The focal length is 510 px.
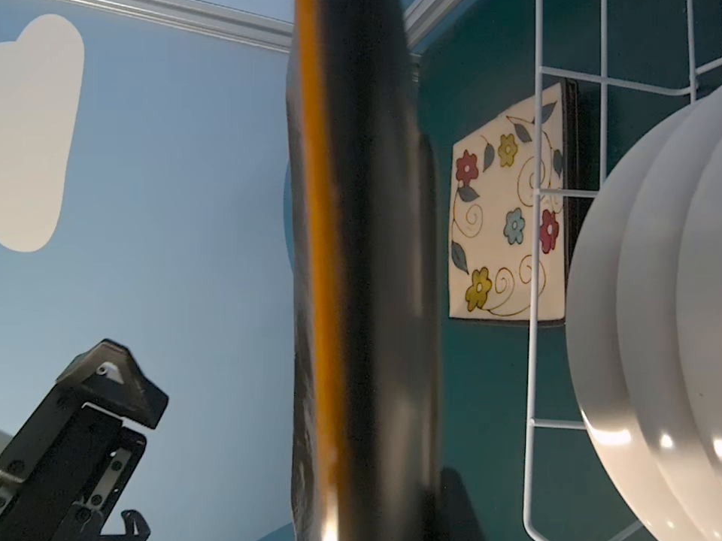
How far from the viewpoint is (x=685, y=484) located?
0.553 ft

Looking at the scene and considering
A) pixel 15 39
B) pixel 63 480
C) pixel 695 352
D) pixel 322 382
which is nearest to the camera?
pixel 322 382

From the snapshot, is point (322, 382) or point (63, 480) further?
point (63, 480)

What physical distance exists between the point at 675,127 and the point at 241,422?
74.1 cm

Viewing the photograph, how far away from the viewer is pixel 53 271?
2.381 feet

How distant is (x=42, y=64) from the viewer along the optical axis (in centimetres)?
71.0

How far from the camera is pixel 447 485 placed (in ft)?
0.253

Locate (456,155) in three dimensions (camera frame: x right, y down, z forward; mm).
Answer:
(125, -142, 633)

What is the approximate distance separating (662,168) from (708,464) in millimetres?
93

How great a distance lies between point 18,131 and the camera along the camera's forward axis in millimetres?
705

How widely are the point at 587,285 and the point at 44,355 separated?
29.35 inches

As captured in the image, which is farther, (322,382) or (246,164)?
(246,164)

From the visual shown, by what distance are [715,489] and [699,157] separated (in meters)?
0.101

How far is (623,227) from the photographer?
0.186 m

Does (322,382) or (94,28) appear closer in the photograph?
(322,382)

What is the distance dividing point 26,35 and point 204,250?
14.64 inches

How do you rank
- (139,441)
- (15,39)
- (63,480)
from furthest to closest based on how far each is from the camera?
(15,39)
(139,441)
(63,480)

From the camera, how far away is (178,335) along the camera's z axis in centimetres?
77.8

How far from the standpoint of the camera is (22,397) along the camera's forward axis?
720 mm

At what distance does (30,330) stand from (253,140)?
39.4 cm

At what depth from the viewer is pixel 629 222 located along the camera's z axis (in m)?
0.181

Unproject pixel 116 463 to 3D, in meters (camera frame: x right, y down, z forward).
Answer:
(-0.143, 0.104, 0.320)

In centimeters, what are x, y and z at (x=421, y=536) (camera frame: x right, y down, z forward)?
(0.8, 3.0, 6.5)
